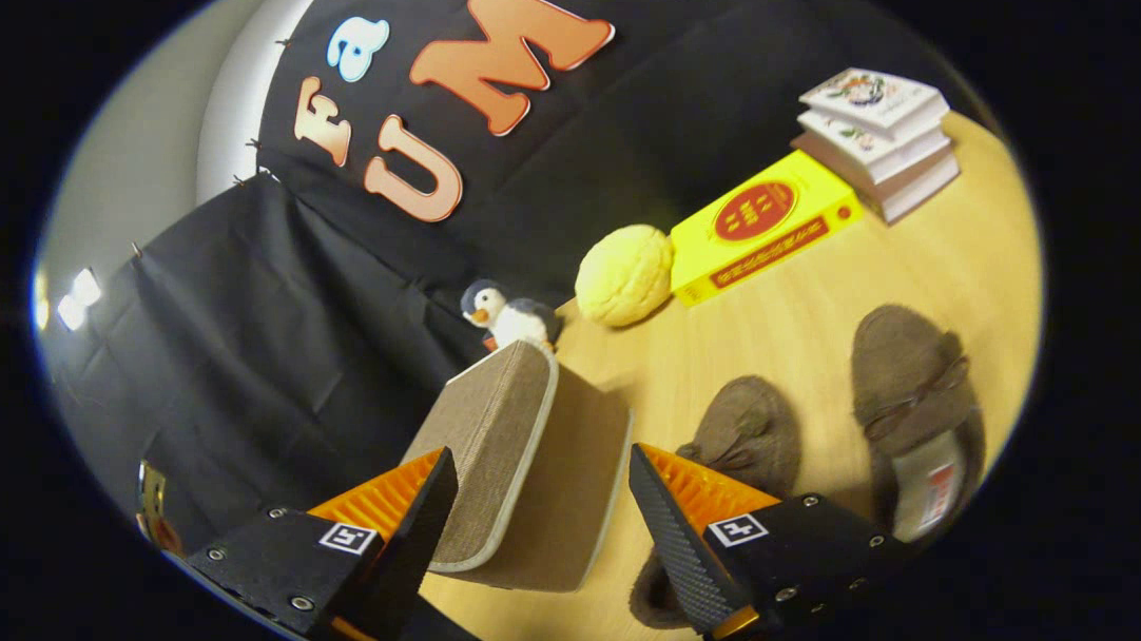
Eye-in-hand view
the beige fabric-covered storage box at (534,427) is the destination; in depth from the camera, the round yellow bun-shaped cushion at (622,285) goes closer
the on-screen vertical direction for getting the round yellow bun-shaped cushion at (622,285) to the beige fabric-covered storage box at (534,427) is down
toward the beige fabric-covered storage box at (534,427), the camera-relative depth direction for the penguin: closer
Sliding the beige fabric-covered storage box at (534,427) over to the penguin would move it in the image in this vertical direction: up.
